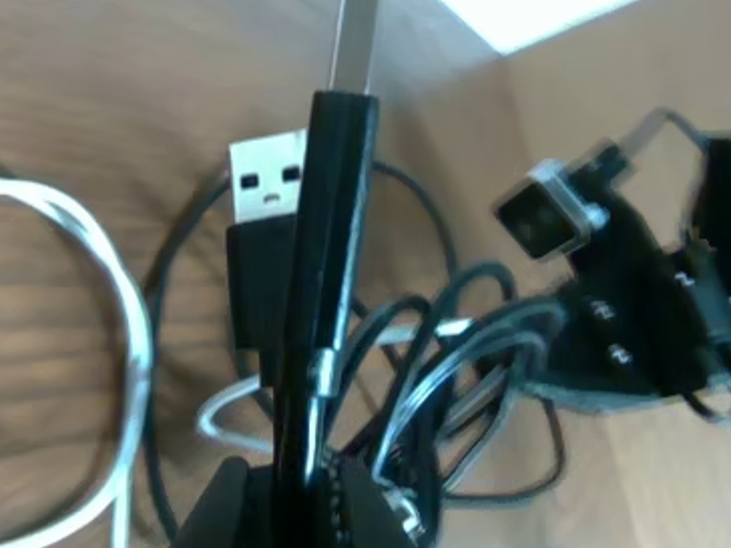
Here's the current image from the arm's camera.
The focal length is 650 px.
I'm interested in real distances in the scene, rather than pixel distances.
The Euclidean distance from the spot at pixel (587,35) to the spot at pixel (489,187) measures 15 inches.
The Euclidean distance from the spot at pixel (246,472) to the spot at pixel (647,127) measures 39 inches.
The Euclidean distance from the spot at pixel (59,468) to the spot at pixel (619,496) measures 38 inches.
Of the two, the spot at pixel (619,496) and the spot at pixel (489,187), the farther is the spot at pixel (619,496).
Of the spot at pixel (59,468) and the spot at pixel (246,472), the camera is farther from the spot at pixel (59,468).
